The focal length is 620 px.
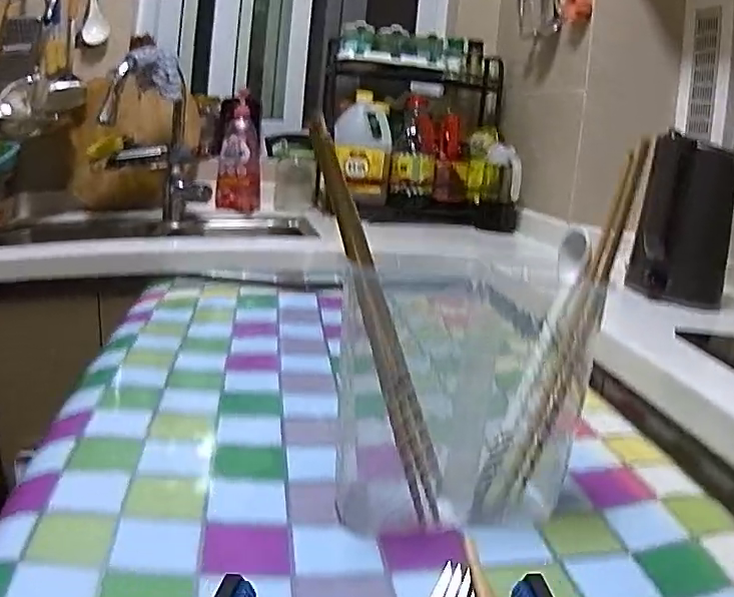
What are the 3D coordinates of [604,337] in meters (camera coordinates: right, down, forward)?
(0.247, 0.033, 0.611)

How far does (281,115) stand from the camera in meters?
1.521

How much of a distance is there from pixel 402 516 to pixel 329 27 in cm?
141.8

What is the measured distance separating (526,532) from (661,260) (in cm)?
58.5

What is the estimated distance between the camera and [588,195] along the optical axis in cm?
111.1

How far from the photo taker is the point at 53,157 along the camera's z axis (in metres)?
1.300

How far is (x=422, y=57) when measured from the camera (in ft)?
4.355

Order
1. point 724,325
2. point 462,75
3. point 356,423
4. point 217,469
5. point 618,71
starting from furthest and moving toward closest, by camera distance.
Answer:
point 462,75 → point 618,71 → point 724,325 → point 217,469 → point 356,423

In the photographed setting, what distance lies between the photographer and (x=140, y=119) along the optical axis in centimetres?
116.8

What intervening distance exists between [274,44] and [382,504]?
1.402m

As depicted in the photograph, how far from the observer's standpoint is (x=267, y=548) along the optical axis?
1.030ft

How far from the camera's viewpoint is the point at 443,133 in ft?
4.508

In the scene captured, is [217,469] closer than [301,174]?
Yes

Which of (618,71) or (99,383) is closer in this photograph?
(99,383)

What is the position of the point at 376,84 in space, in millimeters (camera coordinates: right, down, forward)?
(18, -512, 1405)

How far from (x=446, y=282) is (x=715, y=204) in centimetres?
65.6

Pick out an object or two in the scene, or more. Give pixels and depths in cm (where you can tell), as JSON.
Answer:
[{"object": "clear plastic cup", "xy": [465, 391]}, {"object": "sink", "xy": [154, 225]}, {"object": "checkered table", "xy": [144, 541], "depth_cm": 30.4}]

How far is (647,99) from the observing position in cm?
108.2
